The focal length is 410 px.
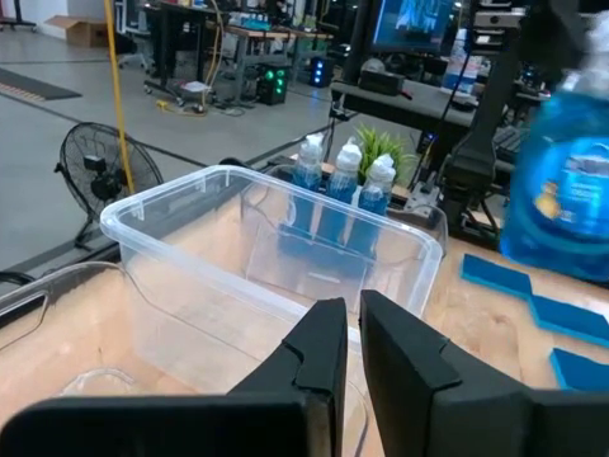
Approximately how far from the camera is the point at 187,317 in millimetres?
327

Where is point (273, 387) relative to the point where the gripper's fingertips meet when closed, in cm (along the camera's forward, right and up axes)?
(-4.9, -1.6, -0.3)

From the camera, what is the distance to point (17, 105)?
3.414m

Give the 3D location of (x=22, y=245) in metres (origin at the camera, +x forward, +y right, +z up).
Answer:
(1.860, -1.276, -0.078)

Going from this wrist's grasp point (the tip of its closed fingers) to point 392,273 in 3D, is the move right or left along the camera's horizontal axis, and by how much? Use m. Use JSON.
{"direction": "right", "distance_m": 0.080}

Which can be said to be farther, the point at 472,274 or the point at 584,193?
the point at 472,274

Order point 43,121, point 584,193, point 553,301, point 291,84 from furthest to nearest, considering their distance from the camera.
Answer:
point 291,84 → point 43,121 → point 553,301 → point 584,193

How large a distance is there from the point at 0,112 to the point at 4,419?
3779mm

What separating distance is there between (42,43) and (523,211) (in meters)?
6.462

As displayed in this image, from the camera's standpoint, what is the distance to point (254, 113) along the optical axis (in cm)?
454.5

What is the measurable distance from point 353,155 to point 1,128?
3.372 m

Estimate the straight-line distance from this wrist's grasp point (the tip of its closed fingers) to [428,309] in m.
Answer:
0.472

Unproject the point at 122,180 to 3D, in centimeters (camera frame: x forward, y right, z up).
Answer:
(177.9, -78.5, 20.5)

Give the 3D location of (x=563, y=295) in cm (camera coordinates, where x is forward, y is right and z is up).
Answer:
(64.5, 41.5, -10.7)

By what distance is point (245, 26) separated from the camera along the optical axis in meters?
4.471

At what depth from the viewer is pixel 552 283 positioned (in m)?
0.673

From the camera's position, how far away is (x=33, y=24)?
5302 mm

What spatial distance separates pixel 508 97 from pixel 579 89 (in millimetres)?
463

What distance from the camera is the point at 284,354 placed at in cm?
7.1

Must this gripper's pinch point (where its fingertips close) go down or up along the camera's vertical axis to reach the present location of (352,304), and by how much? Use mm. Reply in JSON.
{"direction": "down", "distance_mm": 67}

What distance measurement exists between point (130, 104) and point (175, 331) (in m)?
4.241

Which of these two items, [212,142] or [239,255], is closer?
[239,255]

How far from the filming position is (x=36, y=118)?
3.267 m

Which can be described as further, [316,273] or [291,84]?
[291,84]

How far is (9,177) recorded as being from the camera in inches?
93.83

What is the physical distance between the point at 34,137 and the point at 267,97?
268.5 cm

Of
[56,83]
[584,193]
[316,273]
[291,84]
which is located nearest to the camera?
[584,193]
